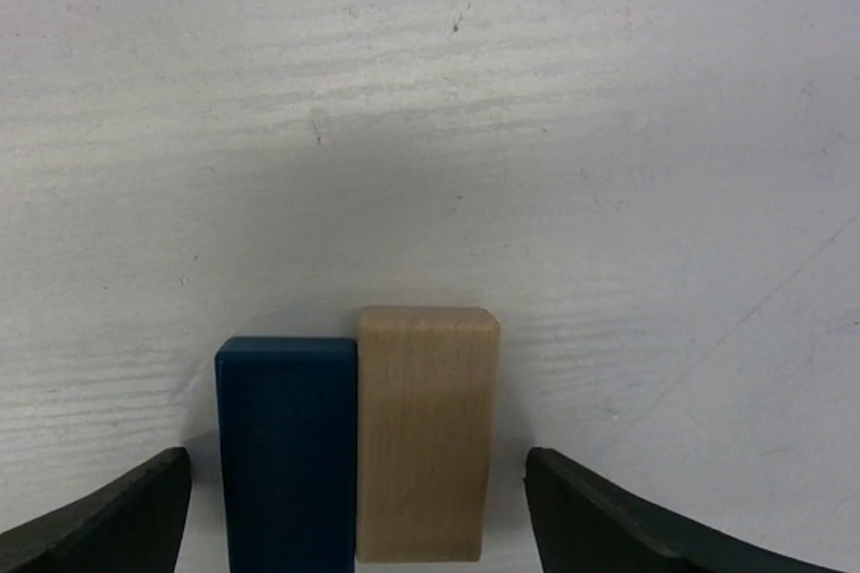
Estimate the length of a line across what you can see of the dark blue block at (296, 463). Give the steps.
True size ≈ 2.9 cm
Opposite edges: (222, 463), (355, 463)
Apparent size = 355 - 222 = 133 px
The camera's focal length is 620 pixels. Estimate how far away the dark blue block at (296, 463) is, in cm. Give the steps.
Distance from the camera = focal length * true size / apparent size = 620 * 2.9 / 133 = 13.5 cm
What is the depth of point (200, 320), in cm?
13.8
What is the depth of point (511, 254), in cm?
13.5
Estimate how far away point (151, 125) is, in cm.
12.5
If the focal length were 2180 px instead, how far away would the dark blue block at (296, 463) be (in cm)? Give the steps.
Distance from the camera = focal length * true size / apparent size = 2180 * 2.9 / 133 = 47.5 cm
